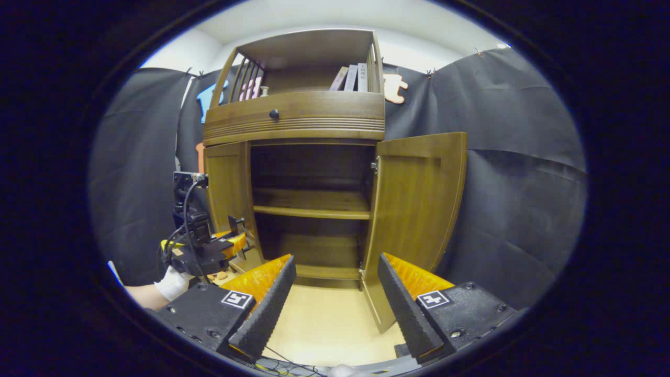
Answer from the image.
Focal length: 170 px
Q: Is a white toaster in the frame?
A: No.
Q: is the shelf at (311, 210) behind the surface at (313, 248) depth-wise
A: No.
